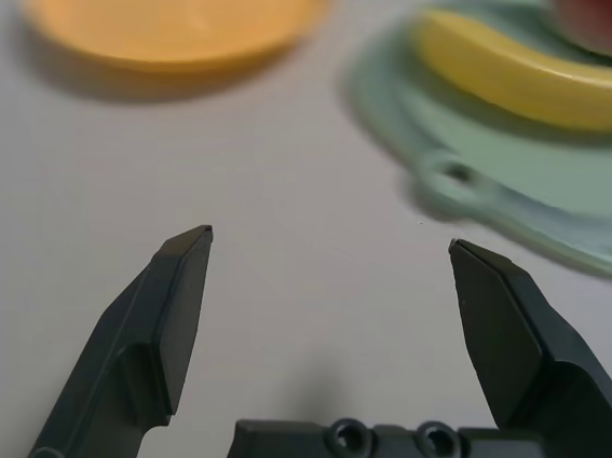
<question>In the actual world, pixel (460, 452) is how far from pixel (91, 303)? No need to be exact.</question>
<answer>~148 mm</answer>
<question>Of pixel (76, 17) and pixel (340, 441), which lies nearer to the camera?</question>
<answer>pixel (340, 441)</answer>
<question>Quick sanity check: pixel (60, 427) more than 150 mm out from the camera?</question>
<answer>no</answer>
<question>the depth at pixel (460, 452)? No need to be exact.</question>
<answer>~59 mm</answer>
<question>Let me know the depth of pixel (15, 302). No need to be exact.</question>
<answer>~164 mm</answer>
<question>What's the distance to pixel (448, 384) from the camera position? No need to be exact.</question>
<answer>~154 mm</answer>
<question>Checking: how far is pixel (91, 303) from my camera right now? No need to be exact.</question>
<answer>~164 mm</answer>
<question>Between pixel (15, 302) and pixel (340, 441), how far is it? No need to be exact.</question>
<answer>~158 mm</answer>
